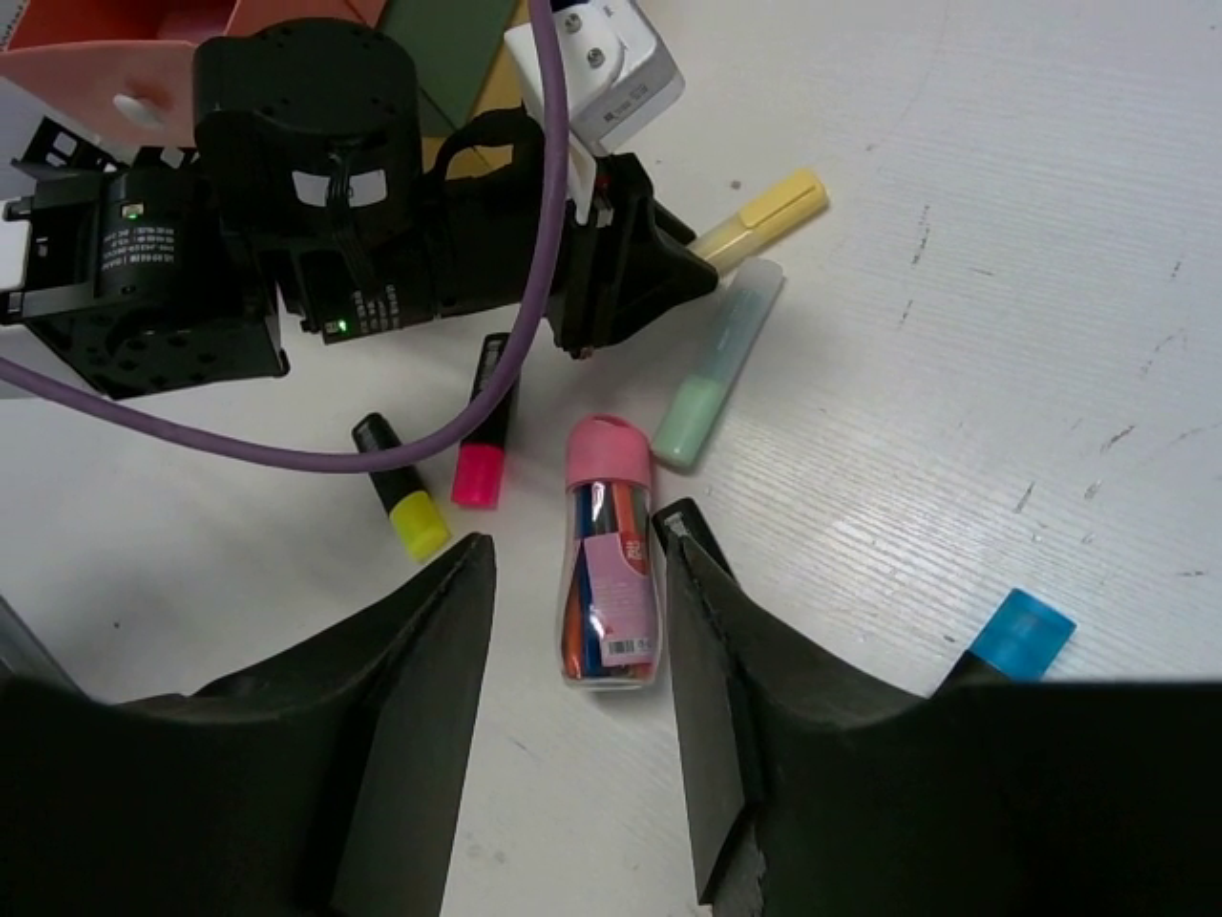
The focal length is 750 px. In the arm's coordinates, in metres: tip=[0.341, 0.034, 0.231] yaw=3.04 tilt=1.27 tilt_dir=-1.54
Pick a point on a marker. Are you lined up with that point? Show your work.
Marker: pixel (413, 514)
Going straight down, the gripper lands at: (786, 665)
Gap right in the image ≈ -0.203 m
Gap up in the image ≈ 0.089 m
Image right, in the arm's axes = (cos(yaw), sin(yaw)) = (cos(3.04), sin(3.04)) = (-0.995, 0.101)
Image up, in the arm's axes = (-sin(yaw), cos(yaw)) = (-0.101, -0.995)
Move = gap right × image right + gap up × image up = -0.203 × (-0.995, 0.101) + 0.089 × (-0.101, -0.995) = (0.193, -0.109) m
New position = tip + move = (0.341, 0.034) + (0.193, -0.109) = (0.534, -0.075) m
Distance to move = √(0.193² + (-0.109)²) = 0.222 m
Lined up (within 0.02 m)? 0.222 ≥ 0.02, so no
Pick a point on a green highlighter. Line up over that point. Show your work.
Green highlighter: pixel (680, 438)
Going straight down, the gripper lands at: (786, 665)
Gap right in the image ≈ -0.041 m
Gap up in the image ≈ 0.109 m
Image right, in the arm's axes = (cos(yaw), sin(yaw)) = (cos(3.04), sin(3.04)) = (-0.995, 0.101)
Image up, in the arm's axes = (-sin(yaw), cos(yaw)) = (-0.101, -0.995)
Move = gap right × image right + gap up × image up = -0.041 × (-0.995, 0.101) + 0.109 × (-0.101, -0.995) = (0.030, -0.113) m
New position = tip + move = (0.341, 0.034) + (0.030, -0.113) = (0.371, -0.079) m
Distance to move = √(0.030² + (-0.113)²) = 0.117 m
Already lined up (within 0.02 m)? 0.117 ≥ 0.02, so no
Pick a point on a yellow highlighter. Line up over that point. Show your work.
Yellow highlighter: pixel (774, 214)
Going straight down, the gripper lands at: (786, 665)
Gap right in the image ≈ 0.015 m
Gap up in the image ≈ 0.227 m
Image right, in the arm's axes = (cos(yaw), sin(yaw)) = (cos(3.04), sin(3.04)) = (-0.995, 0.101)
Image up, in the arm's axes = (-sin(yaw), cos(yaw)) = (-0.101, -0.995)
Move = gap right × image right + gap up × image up = 0.015 × (-0.995, 0.101) + 0.227 × (-0.101, -0.995) = (-0.038, -0.224) m
New position = tip + move = (0.341, 0.034) + (-0.038, -0.224) = (0.303, -0.190) m
Distance to move = √((-0.038)² + (-0.224)²) = 0.227 m
Already lined up (within 0.02 m)? 0.227 ≥ 0.02, so no
